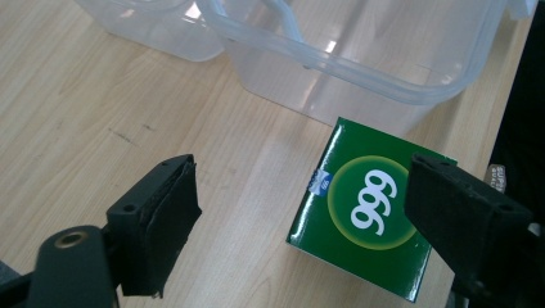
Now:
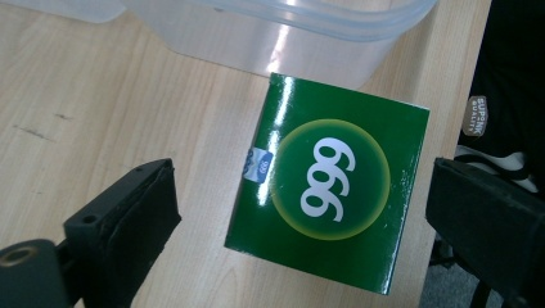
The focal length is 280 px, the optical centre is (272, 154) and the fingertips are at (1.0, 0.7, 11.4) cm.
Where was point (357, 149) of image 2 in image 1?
[399, 182]
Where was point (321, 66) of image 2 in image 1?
[366, 119]
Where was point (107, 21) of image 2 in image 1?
[200, 61]
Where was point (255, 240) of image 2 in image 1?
[311, 240]
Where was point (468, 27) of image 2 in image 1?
[490, 106]
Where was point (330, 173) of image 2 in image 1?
[376, 197]
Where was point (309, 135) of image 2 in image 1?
[362, 166]
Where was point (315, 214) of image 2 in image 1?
[361, 227]
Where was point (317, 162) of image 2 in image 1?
[367, 187]
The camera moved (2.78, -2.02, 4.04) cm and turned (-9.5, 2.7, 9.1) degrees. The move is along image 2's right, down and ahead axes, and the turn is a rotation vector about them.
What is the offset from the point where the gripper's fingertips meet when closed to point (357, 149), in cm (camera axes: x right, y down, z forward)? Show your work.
Match in image 1: (399, 182)
Lens distortion: small
Corrected for the turn = (399, 182) rotated by (9.5, -2.7, -9.1) degrees = (383, 116)
Disparity in y = 116 - 149 = -33 px
Pixels from centre = 116 - 154 = -38 px
Depth = (focal length * move down - pixels from centre * move ahead) / disparity = (280 * (-2.02) - (-38) * 4.04) / (-33) = (-565.6 - (-153.52)) / (-33) = -412.08 / (-33) = 12.5 cm
Right of the camera = (x - centre x) * depth / focal length = (357 - 272) * 12.5 / 280 = 3.8 cm
Down from the camera = (y - centre y) * depth / focal length = (149 - 154) * 12.5 / 280 = -0.2 cm
Offset = (right, down, depth) - fingertips = (3.8, -0.2, 12.5) - (1.0, 0.7, 11.4) = (2.8, -0.9, 1.1) cm
Would closing now pinch that exact spot? maybe
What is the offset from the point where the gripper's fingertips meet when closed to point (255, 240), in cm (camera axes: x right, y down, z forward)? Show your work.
Match in image 1: (311, 240)
Lens distortion: small
Corrected for the turn = (311, 240) rotated by (9.5, -2.7, -9.1) degrees = (306, 185)
Disparity in y = 185 - 240 = -55 px
Pixels from centre = 185 - 154 = 31 px
Depth = (focal length * move down - pixels from centre * move ahead) / disparity = (280 * (-2.02) - 31 * 4.04) / (-55) = (-565.6 - 125.24) / (-55) = -690.84 / (-55) = 12.6 cm
Right of the camera = (x - centre x) * depth / focal length = (255 - 272) * 12.6 / 280 = -0.8 cm
Down from the camera = (y - centre y) * depth / focal length = (240 - 154) * 12.6 / 280 = 3.9 cm
Offset = (right, down, depth) - fingertips = (-0.8, 3.9, 12.6) - (1.0, 0.7, 11.4) = (-1.8, 3.2, 1.2) cm
Would closing now pinch that exact spot? no
